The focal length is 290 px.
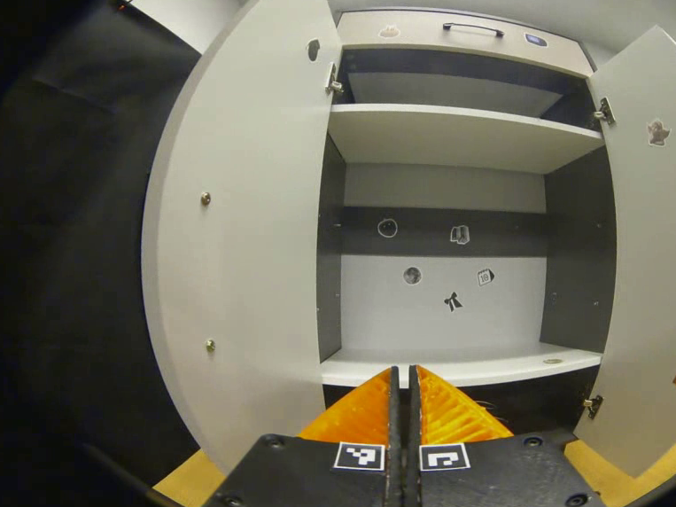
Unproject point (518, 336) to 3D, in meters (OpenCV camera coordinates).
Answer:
(0.381, 0.215, 0.502)

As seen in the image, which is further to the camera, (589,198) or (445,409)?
(589,198)

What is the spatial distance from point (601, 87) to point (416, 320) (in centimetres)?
60.9

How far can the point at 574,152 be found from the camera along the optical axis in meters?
0.327

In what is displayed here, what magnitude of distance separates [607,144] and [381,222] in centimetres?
44.8

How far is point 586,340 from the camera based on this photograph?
1.040 ft

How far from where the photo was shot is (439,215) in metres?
0.542

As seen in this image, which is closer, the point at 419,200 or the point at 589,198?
the point at 589,198

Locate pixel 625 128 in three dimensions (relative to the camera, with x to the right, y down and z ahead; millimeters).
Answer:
(372, -201, 195)

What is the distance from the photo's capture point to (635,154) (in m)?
0.188

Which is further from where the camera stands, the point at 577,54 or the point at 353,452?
the point at 577,54

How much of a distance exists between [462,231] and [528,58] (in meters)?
0.402

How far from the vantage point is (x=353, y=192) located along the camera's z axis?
57.1cm

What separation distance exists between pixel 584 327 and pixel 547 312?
14.0 centimetres

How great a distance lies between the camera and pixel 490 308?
0.518 meters

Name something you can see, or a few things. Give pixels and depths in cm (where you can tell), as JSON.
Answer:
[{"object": "open shoe cabinet", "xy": [459, 136], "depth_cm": 37.8}, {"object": "dark handle", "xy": [472, 28]}, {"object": "back panel", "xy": [437, 295], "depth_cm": 53.9}]

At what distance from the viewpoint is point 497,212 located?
0.519m

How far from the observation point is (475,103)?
45.3cm
